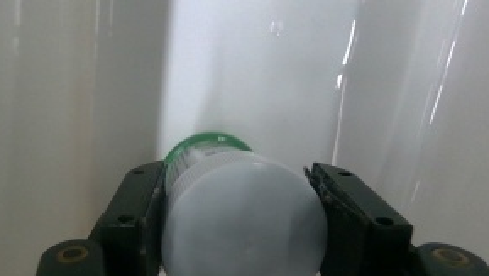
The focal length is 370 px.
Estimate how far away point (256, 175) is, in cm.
8.2
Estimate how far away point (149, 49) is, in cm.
15.6
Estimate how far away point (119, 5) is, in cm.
15.0
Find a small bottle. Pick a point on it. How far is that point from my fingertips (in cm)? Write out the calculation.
Where the fingertips would meet: at (229, 197), depth ≈ 11.2 cm
Small bottle: at (241, 227), depth ≈ 8.4 cm
Ahead = object depth − fingertip depth = 8.4 − 11.2 = -2.8 cm
Right of the fingertips ≈ 0.0 cm
Down from the fingertips ≈ 0.5 cm
Total distance = √(ahead² + right² + down²) = √((-2.8)² + 0.0² + 0.5²) = 2.8 cm
